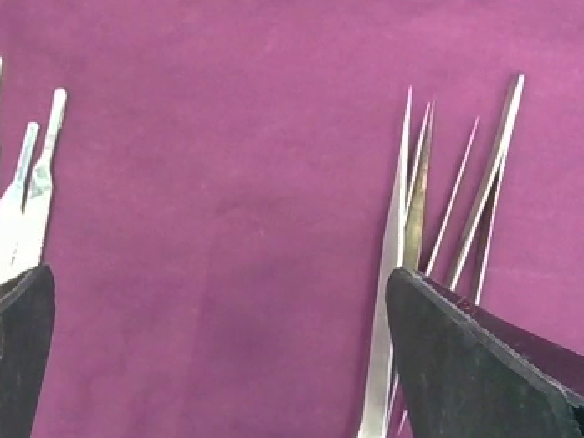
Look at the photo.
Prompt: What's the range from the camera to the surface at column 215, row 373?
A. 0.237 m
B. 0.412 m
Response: A.

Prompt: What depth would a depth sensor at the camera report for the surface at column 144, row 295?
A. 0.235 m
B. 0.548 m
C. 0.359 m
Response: A.

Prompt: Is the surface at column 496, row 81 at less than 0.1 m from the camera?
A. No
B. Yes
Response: A.

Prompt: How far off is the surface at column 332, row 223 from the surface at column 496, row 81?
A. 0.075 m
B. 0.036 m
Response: A.

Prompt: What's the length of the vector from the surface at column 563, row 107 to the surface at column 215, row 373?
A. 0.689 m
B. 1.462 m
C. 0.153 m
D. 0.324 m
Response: C.

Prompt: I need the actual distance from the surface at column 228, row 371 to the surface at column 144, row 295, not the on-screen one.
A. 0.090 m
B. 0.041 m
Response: B.

